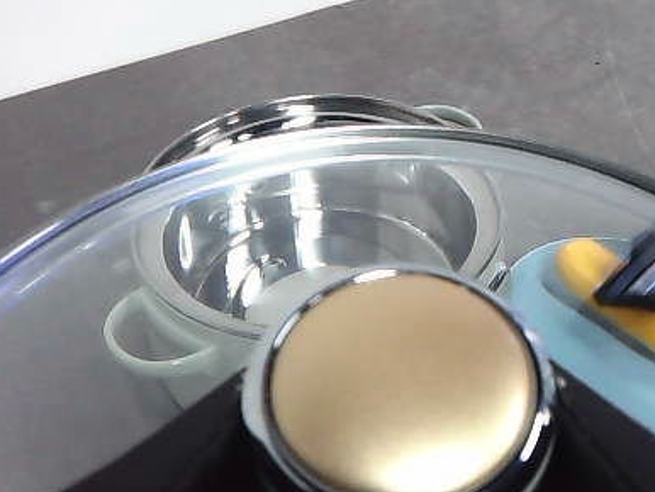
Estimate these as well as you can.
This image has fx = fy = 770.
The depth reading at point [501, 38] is 35.3 inches.
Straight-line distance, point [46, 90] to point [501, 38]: 20.4 inches.
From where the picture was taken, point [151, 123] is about 32.0 inches away.
